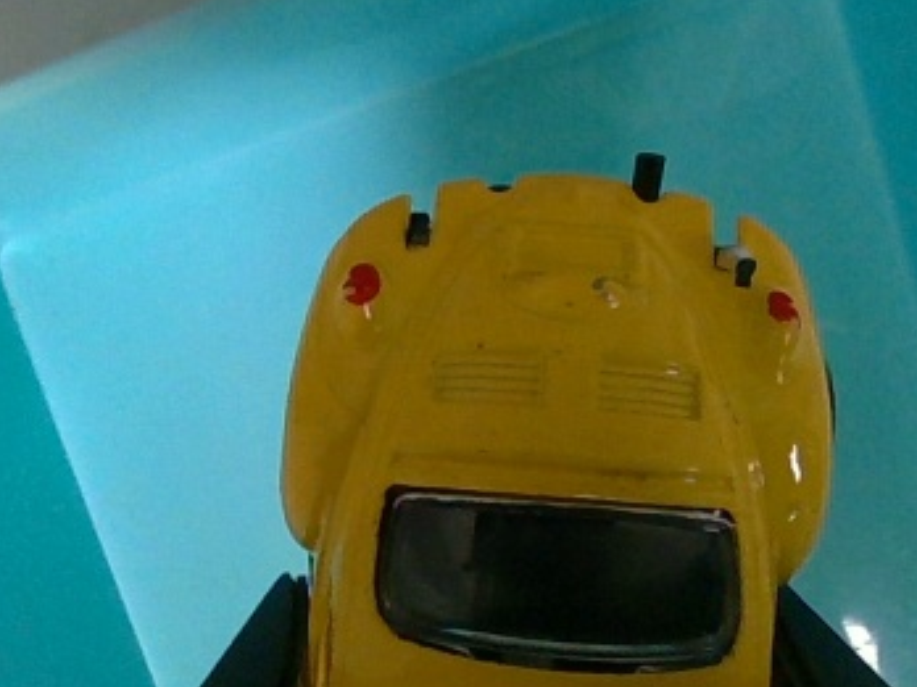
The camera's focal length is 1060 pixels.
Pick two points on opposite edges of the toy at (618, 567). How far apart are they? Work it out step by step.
Actual span ≈ 3.8 cm
Opposite edges: (315, 570), (797, 566)
Span in pixels = sqrt((797 - 315)^2 + (570 - 566)^2) = 482 px
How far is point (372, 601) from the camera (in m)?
0.077
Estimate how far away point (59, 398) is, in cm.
28.3
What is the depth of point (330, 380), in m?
0.083
